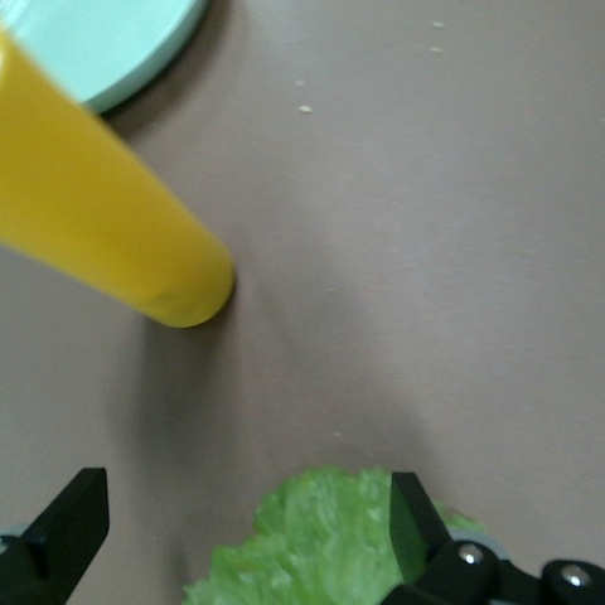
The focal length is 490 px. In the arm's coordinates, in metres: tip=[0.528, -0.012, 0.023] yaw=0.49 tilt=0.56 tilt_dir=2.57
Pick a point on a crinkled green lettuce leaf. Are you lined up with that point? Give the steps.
Crinkled green lettuce leaf: at (316, 548)
Spot straight below the gripper: (279, 482)
Offset right in the image: about 0.015 m
Offset up in the image: about -0.023 m
Image right, in the arm's axes = (cos(yaw), sin(yaw)) = (cos(0.49), sin(0.49)) = (0.882, 0.471)
Image up, in the arm's axes = (-sin(yaw), cos(yaw)) = (-0.471, 0.882)
Move = offset right * image right + offset up * image up = 0.015 * (0.882, 0.471) + (-0.023) * (-0.471, 0.882) = (0.024, -0.013) m
Target = tip + move = (0.528, -0.012) + (0.024, -0.013) = (0.552, -0.025) m
Length of the move = sqrt(0.024^2 + (-0.013)^2) = 0.027 m
Lined up (within 0.02 m)? 0.027 >= 0.02, so no
